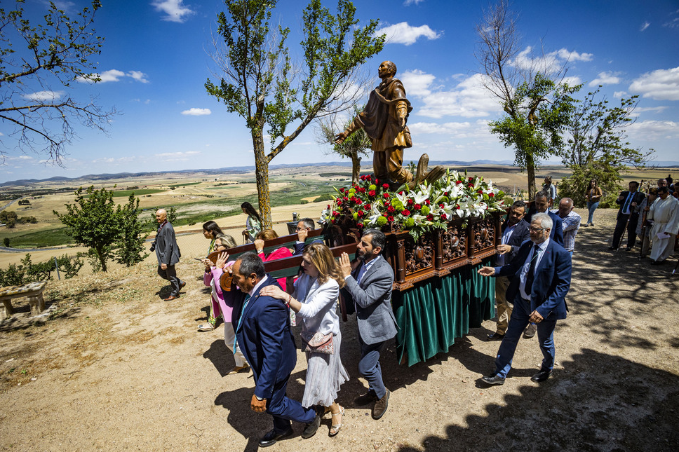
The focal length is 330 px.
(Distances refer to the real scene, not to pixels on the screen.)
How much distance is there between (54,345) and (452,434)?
23.6ft

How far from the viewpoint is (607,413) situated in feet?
11.7

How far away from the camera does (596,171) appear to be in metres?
20.7

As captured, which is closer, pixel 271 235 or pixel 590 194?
pixel 271 235

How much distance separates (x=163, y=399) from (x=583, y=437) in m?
4.98

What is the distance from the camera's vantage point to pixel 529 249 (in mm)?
3932

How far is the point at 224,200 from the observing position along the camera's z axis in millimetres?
72066

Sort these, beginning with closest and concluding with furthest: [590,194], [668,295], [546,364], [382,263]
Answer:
[382,263], [546,364], [668,295], [590,194]

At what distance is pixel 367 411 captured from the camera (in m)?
3.88

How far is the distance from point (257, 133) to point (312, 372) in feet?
23.7

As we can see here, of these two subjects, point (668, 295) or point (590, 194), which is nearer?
point (668, 295)

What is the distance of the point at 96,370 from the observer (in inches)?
206

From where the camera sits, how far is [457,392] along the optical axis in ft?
13.5

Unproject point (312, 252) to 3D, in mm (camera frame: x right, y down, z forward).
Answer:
(-257, 251, 3062)

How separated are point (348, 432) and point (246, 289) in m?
2.03

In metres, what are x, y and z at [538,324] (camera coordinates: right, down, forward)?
(2.32, 1.15, 3.83)

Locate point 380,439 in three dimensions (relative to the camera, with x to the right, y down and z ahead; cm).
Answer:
(43, 227, 344)

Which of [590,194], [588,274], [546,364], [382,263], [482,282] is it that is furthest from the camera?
[590,194]

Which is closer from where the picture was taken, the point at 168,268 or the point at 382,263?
the point at 382,263

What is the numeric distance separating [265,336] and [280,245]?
2.69 m

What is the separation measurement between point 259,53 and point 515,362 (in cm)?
897

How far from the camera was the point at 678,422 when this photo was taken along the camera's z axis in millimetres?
3383

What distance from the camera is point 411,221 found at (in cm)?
395
